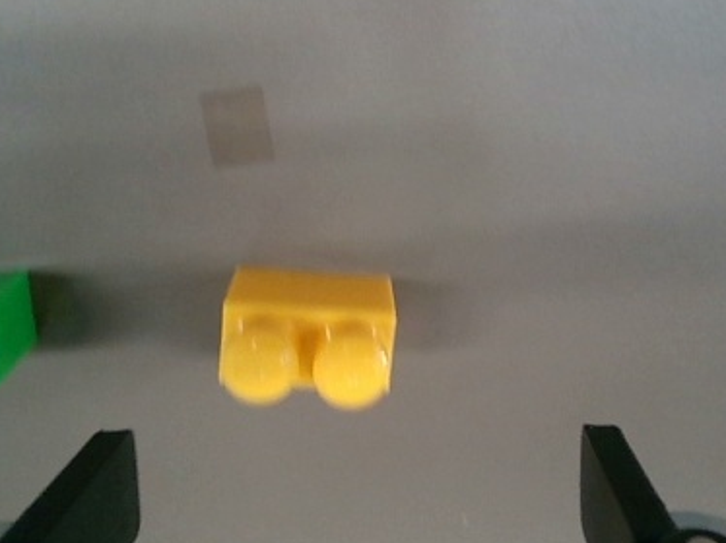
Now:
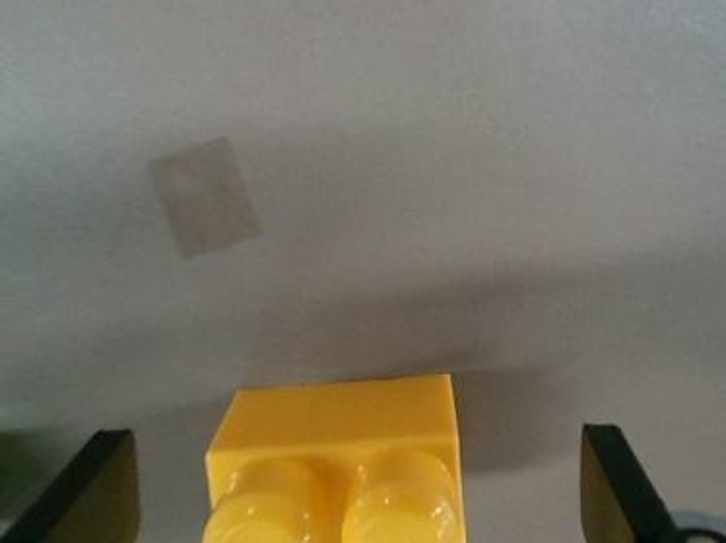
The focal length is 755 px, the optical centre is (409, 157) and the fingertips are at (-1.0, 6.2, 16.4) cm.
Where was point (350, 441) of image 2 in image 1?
[320, 310]
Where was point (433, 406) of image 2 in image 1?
[378, 294]
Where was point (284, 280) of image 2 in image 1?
[285, 194]
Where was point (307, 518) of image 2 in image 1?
[290, 354]
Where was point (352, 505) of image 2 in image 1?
[320, 350]
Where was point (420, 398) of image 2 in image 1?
[369, 288]
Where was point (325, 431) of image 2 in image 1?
[303, 301]
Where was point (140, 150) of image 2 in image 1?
[195, 81]
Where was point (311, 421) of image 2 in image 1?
[293, 293]
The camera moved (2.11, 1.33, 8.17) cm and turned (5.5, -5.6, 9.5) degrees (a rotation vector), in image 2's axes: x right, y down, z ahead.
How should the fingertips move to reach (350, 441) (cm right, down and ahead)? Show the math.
In image 1: (320, 310)
Lens distortion: small
Without the rotation = (320, 310) rotated by (-5.5, 5.6, -9.5) degrees = (426, 393)
Shift in x = 426 - 350 = 76 px
Pixels from centre = 426 - 409 = 17 px
Depth = (focal length * move right - pixels from centre * move ahead) / shift = (755 * 2.11 - 17 * 8.17) / 76 = (1593.05 - 138.89) / 76 = 1454.16 / 76 = 19.1 cm
Right of the camera = (x - centre x) * depth / focal length = (350 - 409) * 19.1 / 755 = -1.5 cm
Down from the camera = (y - centre y) * depth / focal length = (441 - 157) * 19.1 / 755 = 7.2 cm
From the fingertips = (right, down, depth) - fingertips = (-1.5, 7.2, 19.1) - (-1.0, 6.2, 16.4) = (-0.5, 1.0, 2.7) cm
Would closing now pinch that exact spot? no
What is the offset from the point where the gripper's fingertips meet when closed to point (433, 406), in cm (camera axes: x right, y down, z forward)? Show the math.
In image 1: (378, 294)
Lens distortion: small
Without the rotation = (378, 294) rotated by (-5.5, 5.6, -9.5) degrees = (481, 368)
Shift in x = 481 - 433 = 48 px
Pixels from centre = 481 - 409 = 72 px
Depth = (focal length * move right - pixels from centre * move ahead) / shift = (755 * 2.11 - 72 * 8.17) / 48 = (1593.05 - 588.24) / 48 = 1004.81 / 48 = 20.9 cm
Right of the camera = (x - centre x) * depth / focal length = (433 - 409) * 20.9 / 755 = 0.7 cm
Down from the camera = (y - centre y) * depth / focal length = (406 - 157) * 20.9 / 755 = 6.9 cm
From the fingertips = (right, down, depth) - fingertips = (0.7, 6.9, 20.9) - (-1.0, 6.2, 16.4) = (1.7, 0.7, 4.5) cm
Would closing now pinch that exact spot? no
